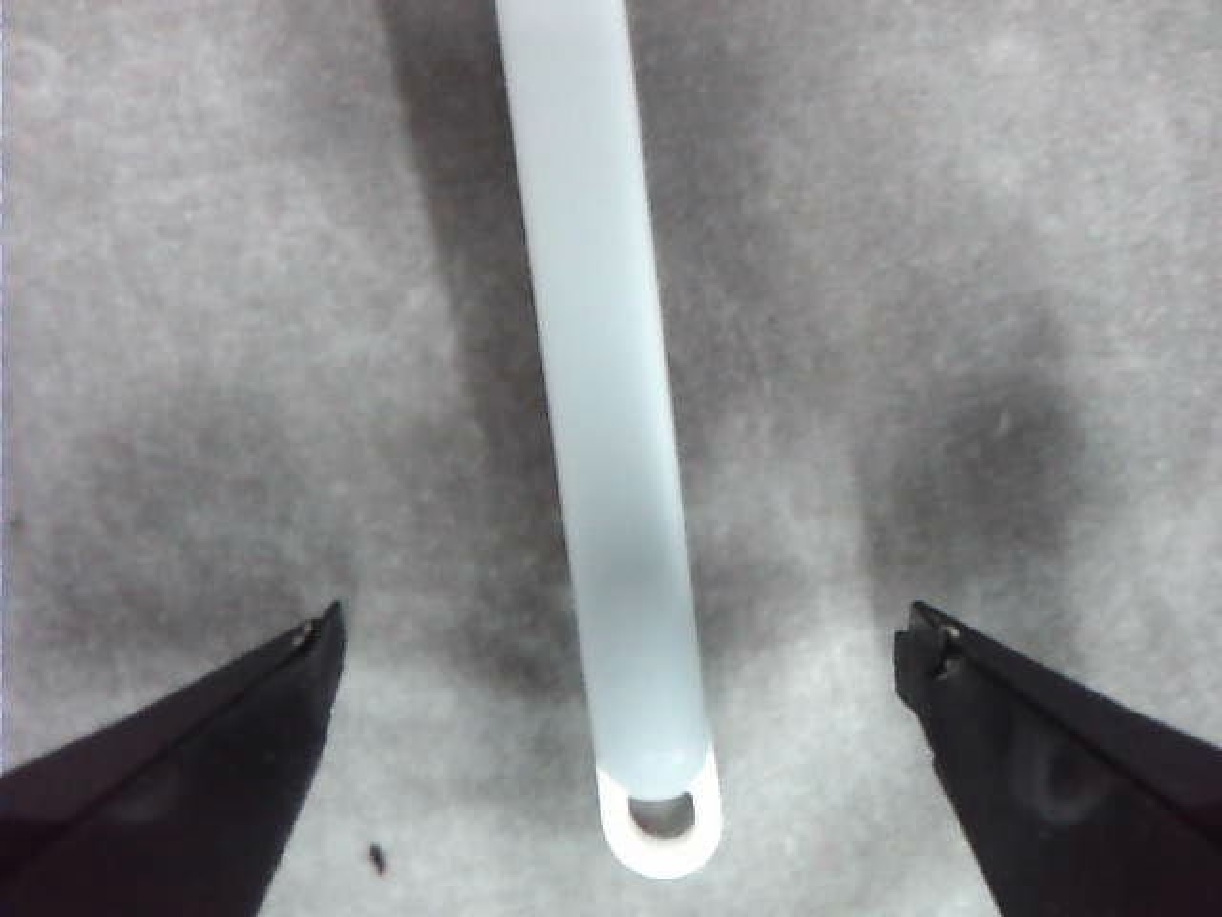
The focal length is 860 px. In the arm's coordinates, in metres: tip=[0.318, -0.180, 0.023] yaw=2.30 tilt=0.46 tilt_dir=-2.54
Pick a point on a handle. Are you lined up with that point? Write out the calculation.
Handle: pixel (602, 383)
Going straight down, the gripper lands at: (624, 635)
Gap right in the image ~ -0.004 m
Gap up in the image ~ 0.038 m
Image right, in the arm's axes = (cos(yaw), sin(yaw)) = (cos(2.30), sin(2.30)) = (-0.666, 0.746)
Image up, in the arm's axes = (-sin(yaw), cos(yaw)) = (-0.746, -0.666)
Move = gap right * image right + gap up * image up = -0.004 * (-0.666, 0.746) + 0.038 * (-0.746, -0.666) = (-0.026, -0.028) m
Target = tip + move = (0.318, -0.180) + (-0.026, -0.028) = (0.292, -0.208) m
Distance to move = sqrt((-0.026)**2 + (-0.028)**2) = 0.038 m
Lined up (within 0.02 m)? 0.038 >= 0.02, so no
